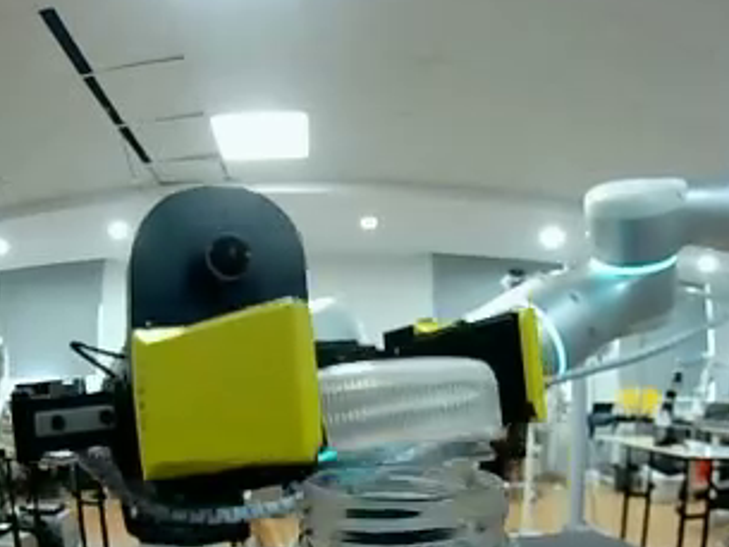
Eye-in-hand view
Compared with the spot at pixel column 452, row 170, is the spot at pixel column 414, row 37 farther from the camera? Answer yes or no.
No
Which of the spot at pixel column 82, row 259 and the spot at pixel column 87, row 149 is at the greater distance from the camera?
The spot at pixel column 82, row 259 is the more distant one.
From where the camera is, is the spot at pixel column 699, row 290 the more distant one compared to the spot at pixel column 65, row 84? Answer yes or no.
Yes
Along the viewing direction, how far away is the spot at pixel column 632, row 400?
Maybe 3.87 m.
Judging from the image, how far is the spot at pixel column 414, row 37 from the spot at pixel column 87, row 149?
Roughly 1.81 m.
